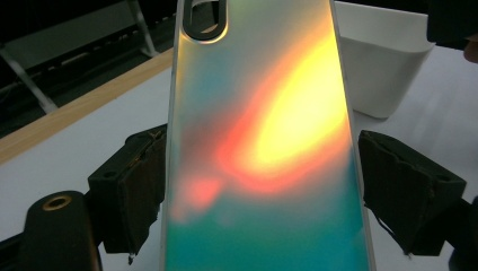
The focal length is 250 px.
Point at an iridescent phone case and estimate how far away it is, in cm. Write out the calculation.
Location: (263, 209)
Edge pixels: (168, 135), (351, 135)
Size in pixels = 351 - 168 = 183 px
Physical size ≈ 6.3 cm
Depth = focal length * physical size / size in pixels = 250 * 6.3 / 183 = 8.6 cm
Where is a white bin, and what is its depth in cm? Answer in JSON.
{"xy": [386, 46], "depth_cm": 24.1}
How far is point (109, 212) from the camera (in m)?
0.065
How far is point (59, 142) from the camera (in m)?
0.326
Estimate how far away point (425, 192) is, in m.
0.064
